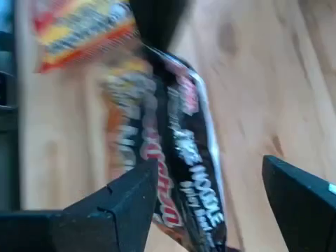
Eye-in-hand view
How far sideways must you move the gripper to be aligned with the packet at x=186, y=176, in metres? 0.013 to the left
